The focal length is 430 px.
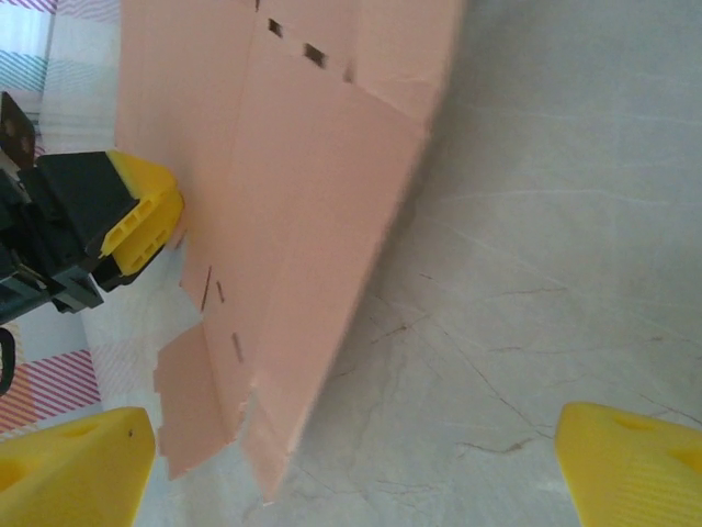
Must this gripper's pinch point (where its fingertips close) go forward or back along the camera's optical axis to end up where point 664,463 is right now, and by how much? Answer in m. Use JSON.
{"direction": "back", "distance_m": 0.028}

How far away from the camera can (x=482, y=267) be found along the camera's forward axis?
0.135 meters

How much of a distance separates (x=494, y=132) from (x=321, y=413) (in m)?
0.151

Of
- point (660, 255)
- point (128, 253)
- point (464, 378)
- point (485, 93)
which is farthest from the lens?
point (128, 253)

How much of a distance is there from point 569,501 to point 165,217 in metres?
0.265

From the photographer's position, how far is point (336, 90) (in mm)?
161

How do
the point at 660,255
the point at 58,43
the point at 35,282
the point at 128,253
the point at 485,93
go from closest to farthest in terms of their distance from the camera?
the point at 660,255 < the point at 485,93 < the point at 35,282 < the point at 128,253 < the point at 58,43

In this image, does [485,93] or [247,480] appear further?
[247,480]

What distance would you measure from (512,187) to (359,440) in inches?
5.09

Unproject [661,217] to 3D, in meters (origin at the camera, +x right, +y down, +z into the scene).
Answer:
(0.073, -0.011, 0.098)

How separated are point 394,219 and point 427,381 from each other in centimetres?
6.1

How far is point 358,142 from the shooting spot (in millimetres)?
152

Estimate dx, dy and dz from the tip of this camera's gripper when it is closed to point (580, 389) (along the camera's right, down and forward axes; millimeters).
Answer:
(63, -1, 25)

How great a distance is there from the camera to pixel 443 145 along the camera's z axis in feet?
0.454

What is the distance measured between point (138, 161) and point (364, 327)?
0.563 feet

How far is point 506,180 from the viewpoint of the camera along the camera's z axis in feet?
0.409

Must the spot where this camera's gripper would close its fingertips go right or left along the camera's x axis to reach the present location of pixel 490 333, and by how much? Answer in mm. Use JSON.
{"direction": "right", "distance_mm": 44}

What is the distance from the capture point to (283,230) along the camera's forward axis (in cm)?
19.9

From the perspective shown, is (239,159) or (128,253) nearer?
(239,159)

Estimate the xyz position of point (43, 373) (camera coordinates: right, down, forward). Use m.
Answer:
(-0.449, 0.161, 0.634)

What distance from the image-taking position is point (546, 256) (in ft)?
0.391

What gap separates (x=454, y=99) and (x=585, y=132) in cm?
4.1

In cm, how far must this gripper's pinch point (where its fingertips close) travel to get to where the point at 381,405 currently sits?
9.0

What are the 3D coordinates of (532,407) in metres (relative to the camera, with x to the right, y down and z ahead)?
(0.056, 0.043, 0.129)

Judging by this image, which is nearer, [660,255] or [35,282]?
[660,255]

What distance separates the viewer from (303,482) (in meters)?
0.234

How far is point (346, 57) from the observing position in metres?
0.155
